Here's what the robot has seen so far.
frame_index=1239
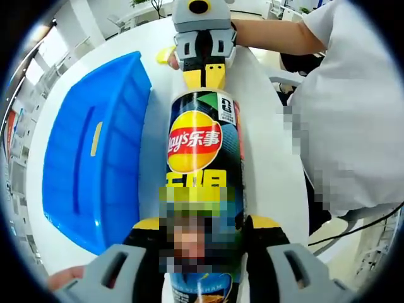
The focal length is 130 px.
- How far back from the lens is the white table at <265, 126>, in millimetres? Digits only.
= 160
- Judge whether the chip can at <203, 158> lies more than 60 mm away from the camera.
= yes
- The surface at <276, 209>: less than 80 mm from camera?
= no
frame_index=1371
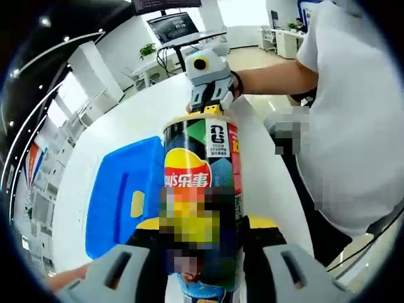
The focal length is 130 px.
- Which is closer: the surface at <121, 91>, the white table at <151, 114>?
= white table at <151, 114>
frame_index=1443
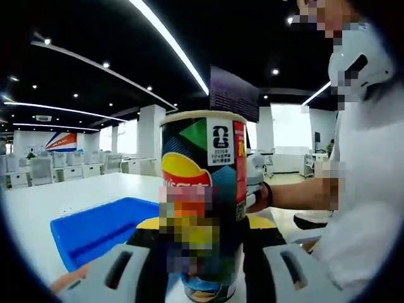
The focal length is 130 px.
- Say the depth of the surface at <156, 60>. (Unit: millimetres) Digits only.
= 2184
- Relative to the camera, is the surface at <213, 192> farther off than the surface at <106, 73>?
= no
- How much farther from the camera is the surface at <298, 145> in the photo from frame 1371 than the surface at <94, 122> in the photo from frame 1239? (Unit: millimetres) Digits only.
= 79
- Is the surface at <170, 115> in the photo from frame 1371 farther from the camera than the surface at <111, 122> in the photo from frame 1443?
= no
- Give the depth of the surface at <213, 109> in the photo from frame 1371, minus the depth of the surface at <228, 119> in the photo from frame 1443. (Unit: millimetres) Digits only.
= 116
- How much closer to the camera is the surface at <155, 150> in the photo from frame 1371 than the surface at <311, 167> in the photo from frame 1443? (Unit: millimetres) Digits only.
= 2740
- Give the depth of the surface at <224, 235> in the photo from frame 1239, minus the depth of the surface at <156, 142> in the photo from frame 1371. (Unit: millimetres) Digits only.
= -138
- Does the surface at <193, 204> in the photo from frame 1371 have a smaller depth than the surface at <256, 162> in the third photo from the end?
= yes
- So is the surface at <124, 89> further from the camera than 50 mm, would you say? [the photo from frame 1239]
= yes
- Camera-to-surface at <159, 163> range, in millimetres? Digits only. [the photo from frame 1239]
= 151
